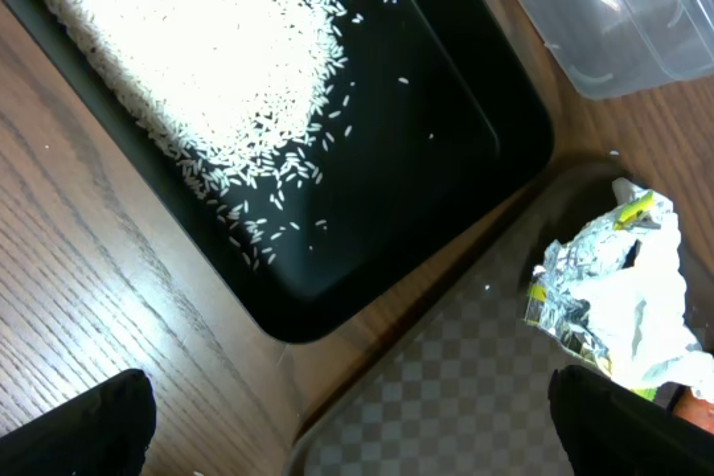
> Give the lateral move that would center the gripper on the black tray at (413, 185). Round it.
Right 4 centimeters.
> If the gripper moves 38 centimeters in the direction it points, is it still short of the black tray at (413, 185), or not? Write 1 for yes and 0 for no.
0
